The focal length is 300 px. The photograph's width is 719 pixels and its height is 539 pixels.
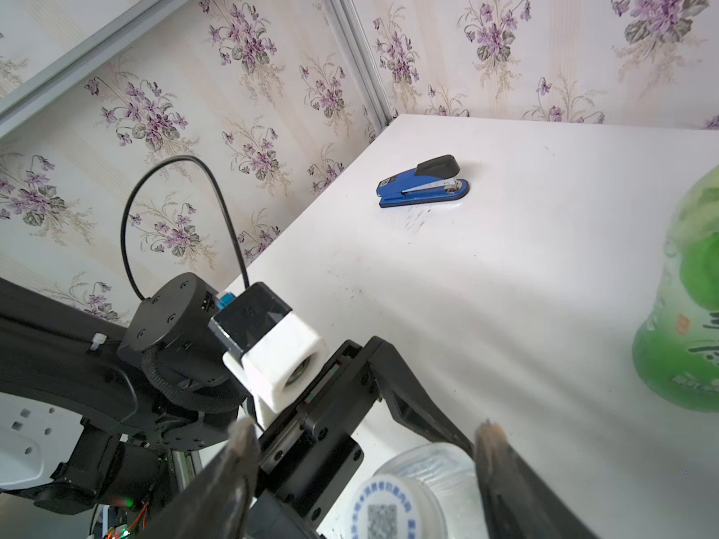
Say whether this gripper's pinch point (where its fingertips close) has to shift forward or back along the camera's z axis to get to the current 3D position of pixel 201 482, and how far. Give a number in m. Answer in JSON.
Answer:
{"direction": "back", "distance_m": 0.026}

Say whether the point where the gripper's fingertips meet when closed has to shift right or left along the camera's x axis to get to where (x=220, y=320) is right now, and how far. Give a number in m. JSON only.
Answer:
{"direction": "left", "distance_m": 0.064}

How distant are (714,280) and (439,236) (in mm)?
313

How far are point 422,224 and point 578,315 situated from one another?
0.242 metres

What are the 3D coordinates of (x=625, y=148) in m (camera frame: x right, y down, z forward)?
(0.349, -0.148, 0.393)

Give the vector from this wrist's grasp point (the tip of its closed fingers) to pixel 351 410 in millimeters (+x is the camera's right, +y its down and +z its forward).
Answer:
(-6, 38, 107)

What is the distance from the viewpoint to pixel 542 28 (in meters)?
0.434

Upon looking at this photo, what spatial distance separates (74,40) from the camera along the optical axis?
0.452 metres

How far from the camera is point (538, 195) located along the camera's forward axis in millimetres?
414

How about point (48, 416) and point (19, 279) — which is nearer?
point (48, 416)

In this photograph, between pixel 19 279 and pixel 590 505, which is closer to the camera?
pixel 590 505

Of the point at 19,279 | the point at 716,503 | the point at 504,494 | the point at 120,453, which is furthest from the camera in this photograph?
the point at 19,279

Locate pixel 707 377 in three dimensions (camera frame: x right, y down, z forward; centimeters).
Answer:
(23.0, 6.7, 19.8)

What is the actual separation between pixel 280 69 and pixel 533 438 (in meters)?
0.726

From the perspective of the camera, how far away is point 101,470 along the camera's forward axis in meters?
0.329

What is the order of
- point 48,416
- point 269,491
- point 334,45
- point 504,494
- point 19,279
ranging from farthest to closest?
point 334,45 > point 19,279 > point 48,416 > point 269,491 > point 504,494

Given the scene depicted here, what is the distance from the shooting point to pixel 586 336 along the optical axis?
0.291 meters

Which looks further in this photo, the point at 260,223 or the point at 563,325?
the point at 260,223

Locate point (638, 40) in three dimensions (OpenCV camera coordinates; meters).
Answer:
(0.349, -0.267, 0.374)

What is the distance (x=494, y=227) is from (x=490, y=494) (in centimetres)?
38.0

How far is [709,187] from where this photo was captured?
0.492 ft

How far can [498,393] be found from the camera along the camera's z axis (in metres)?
0.297

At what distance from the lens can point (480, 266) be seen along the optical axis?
38.9 centimetres

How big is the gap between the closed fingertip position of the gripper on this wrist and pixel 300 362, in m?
0.046

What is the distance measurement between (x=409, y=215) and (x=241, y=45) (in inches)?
17.97

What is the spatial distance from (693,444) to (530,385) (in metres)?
0.107

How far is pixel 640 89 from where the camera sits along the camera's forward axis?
1.322 feet
